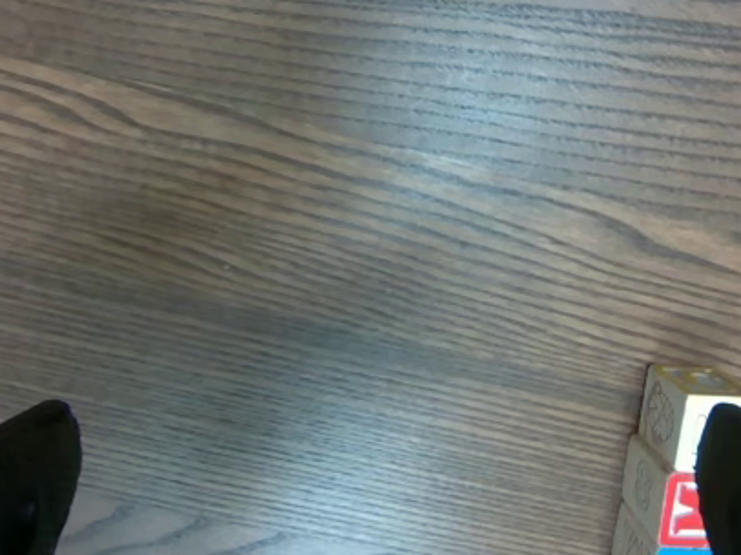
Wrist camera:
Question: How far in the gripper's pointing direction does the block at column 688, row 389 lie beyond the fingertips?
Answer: Approximately 9.9 centimeters.

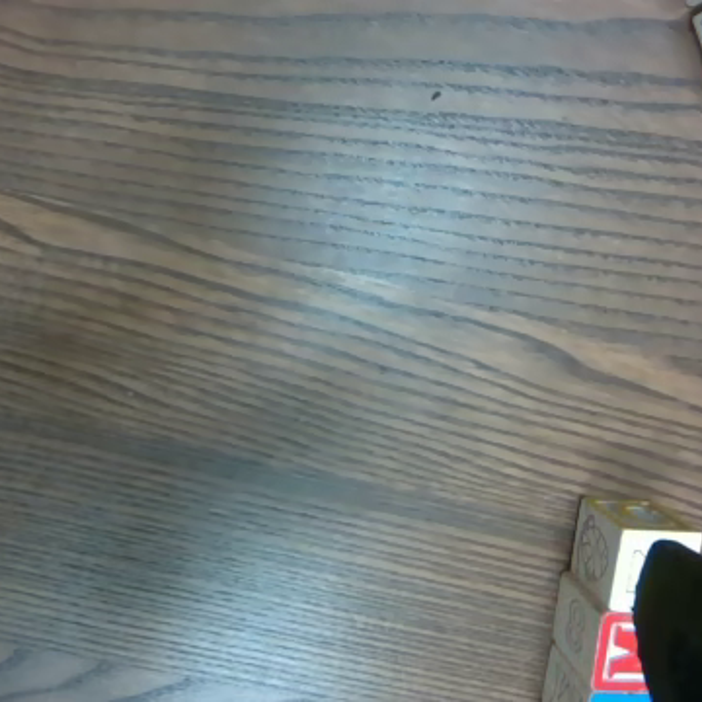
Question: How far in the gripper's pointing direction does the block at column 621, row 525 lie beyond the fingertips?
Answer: Approximately 9.8 centimeters.

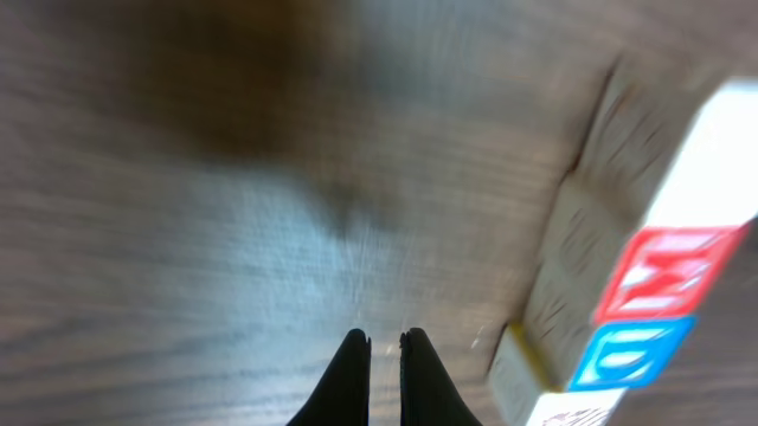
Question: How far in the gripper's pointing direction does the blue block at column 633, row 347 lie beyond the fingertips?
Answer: Approximately 1.0 centimeters.

